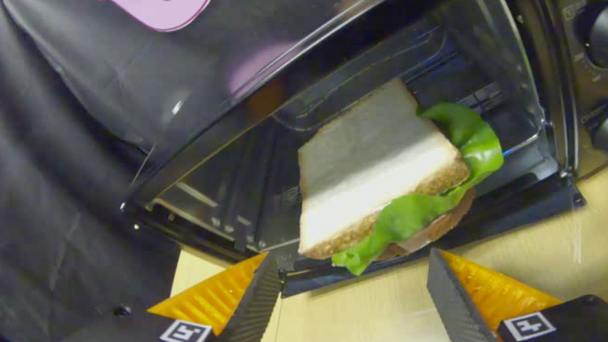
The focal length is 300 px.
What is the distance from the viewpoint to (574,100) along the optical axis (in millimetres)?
98

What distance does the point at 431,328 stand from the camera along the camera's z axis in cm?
19.1

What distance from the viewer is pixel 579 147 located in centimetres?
12.3

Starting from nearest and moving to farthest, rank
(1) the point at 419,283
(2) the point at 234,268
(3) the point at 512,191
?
(2) the point at 234,268 < (3) the point at 512,191 < (1) the point at 419,283

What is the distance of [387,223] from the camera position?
0.468 feet

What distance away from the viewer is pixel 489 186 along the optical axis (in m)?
0.19

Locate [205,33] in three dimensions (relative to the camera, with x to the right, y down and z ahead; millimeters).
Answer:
(-234, -338, 583)

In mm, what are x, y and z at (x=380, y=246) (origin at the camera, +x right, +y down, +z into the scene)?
(38, 46, 149)

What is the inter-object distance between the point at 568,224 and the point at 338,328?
21.8 cm

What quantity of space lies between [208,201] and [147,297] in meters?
0.62

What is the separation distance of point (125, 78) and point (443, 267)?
839mm

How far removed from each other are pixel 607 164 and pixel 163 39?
805 mm

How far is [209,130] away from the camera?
142 millimetres

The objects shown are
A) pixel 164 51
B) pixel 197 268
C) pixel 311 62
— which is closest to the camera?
pixel 311 62

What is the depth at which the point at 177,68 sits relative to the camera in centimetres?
66.1

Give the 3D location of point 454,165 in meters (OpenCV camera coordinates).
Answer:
(0.069, -0.001, 0.128)

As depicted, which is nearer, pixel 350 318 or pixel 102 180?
pixel 350 318

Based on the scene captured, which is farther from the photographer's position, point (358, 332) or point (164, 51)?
point (164, 51)

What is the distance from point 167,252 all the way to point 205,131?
0.75 meters

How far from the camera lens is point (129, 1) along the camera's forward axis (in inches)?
19.83

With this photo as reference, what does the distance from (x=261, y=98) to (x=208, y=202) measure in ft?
0.47

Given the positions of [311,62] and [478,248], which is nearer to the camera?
[311,62]

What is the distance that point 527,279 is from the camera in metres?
0.16
